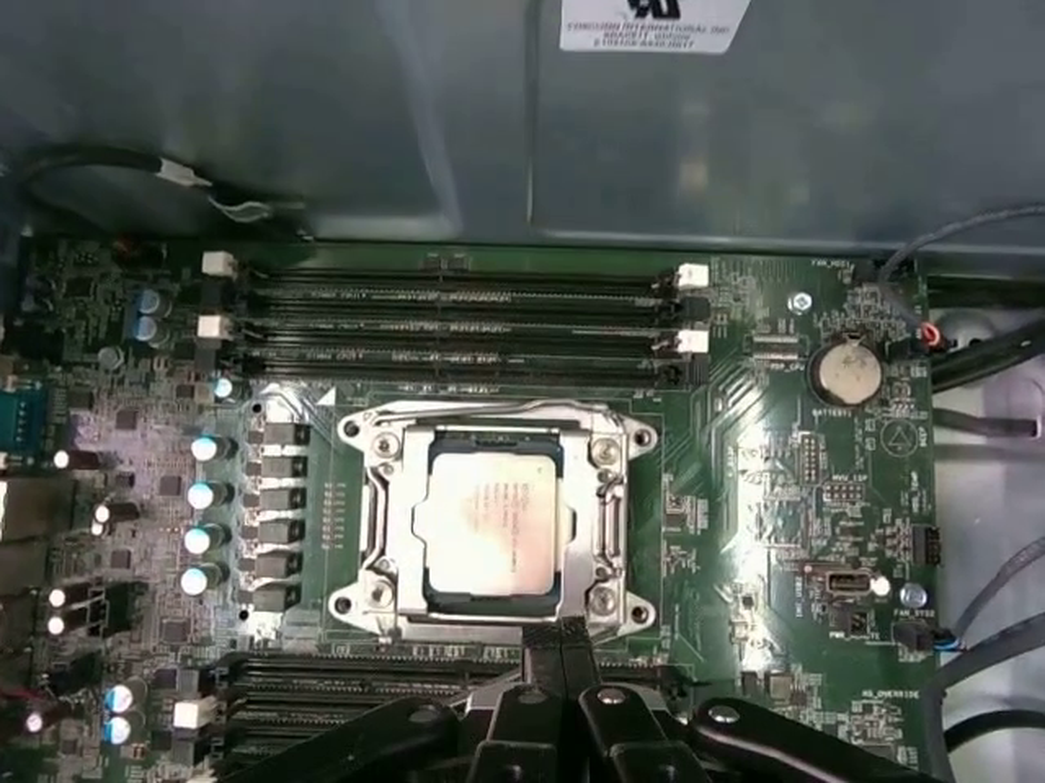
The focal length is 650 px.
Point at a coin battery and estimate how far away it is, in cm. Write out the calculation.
Location: (848, 372)
Endpoints: (816, 392), (877, 355)
Size in the image = sqrt((877 - 816)^2 + (392 - 355)^2) = 71 px
Real size: about 2.3 cm
Depth = focal length * real size / size in the image = 650 * 2.3 / 71 = 21.1 cm
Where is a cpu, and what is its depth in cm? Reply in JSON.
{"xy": [493, 526], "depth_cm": 20.0}
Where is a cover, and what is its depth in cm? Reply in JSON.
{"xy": [608, 491], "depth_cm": 20.3}
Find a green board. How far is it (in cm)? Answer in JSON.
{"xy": [784, 491], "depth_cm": 20.9}
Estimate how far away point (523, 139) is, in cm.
15.1
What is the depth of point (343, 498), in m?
0.208
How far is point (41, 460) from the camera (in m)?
0.208
